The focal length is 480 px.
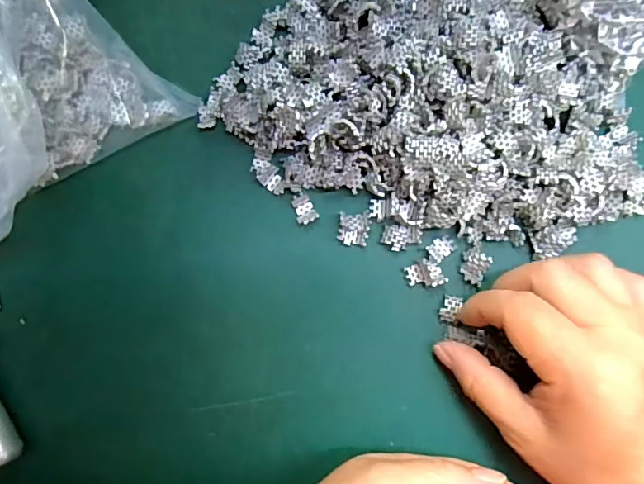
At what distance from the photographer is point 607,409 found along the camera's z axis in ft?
0.608

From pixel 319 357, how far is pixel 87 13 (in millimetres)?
226

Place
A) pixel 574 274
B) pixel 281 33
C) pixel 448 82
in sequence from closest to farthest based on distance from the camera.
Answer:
1. pixel 574 274
2. pixel 448 82
3. pixel 281 33

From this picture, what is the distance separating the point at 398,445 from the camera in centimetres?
25.2

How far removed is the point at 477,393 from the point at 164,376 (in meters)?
0.162

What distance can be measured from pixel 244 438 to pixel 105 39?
0.761 ft

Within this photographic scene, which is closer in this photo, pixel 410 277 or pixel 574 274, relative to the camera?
pixel 574 274

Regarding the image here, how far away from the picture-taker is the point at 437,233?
266mm

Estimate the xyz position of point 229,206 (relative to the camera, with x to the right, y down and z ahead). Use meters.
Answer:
(-0.053, -0.020, 0.273)

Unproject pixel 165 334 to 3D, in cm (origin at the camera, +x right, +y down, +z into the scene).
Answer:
(-8.6, 5.1, 26.3)

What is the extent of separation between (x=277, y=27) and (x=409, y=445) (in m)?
0.244

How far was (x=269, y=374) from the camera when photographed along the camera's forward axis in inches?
10.16

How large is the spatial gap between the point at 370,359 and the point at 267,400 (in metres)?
0.059

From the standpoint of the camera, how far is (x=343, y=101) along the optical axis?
25.4cm

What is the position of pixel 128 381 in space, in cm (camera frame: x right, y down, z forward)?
(-10.5, 7.6, 25.9)

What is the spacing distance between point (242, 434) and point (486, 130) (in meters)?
0.206

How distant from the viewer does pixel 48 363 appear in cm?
26.1

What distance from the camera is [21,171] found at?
0.659 feet

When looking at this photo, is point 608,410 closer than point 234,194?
Yes

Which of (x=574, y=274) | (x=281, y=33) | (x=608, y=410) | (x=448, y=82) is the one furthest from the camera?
(x=281, y=33)

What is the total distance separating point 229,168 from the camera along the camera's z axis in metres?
0.275

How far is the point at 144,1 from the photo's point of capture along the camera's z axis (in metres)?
0.287

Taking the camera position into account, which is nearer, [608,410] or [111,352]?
[608,410]
